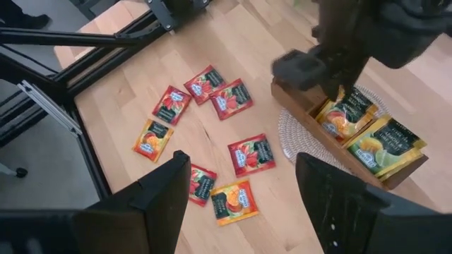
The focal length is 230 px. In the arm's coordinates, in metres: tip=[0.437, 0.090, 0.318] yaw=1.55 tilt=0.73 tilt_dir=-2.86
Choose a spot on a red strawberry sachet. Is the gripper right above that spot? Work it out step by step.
Red strawberry sachet: at (251, 154)
Going straight down, the gripper lands at: (277, 194)
Gap right in the picture ≈ -0.043 m
Gap up in the picture ≈ 0.072 m
Picture right, in the arm's axes = (cos(yaw), sin(yaw)) = (cos(1.55), sin(1.55)) = (0.021, 1.000)
Picture up, in the arm's axes = (-sin(yaw), cos(yaw)) = (-1.000, 0.021)
Move = gap right * picture right + gap up * picture up = -0.043 * (0.021, 1.000) + 0.072 * (-1.000, 0.021) = (-0.073, -0.041) m
Goal = tip + move = (0.437, 0.090) + (-0.073, -0.041) = (0.364, 0.049) m
Distance to move = sqrt((-0.073)^2 + (-0.041)^2) = 0.084 m
Lined up (within 0.02 m)? 0.084 >= 0.02, so no
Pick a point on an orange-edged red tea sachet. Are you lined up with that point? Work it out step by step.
Orange-edged red tea sachet: at (233, 200)
Going straight down, the gripper lands at: (277, 194)
Gap right in the picture ≈ -0.079 m
Gap up in the picture ≈ -0.010 m
Picture right, in the arm's axes = (cos(yaw), sin(yaw)) = (cos(1.55), sin(1.55)) = (0.021, 1.000)
Picture up, in the arm's axes = (-sin(yaw), cos(yaw)) = (-1.000, 0.021)
Move = gap right * picture right + gap up * picture up = -0.079 * (0.021, 1.000) + (-0.010) * (-1.000, 0.021) = (0.008, -0.079) m
Goal = tip + move = (0.437, 0.090) + (0.008, -0.079) = (0.445, 0.011) m
Distance to move = sqrt(0.008^2 + (-0.079)^2) = 0.079 m
Lined up (within 0.02 m)? 0.079 >= 0.02, so no
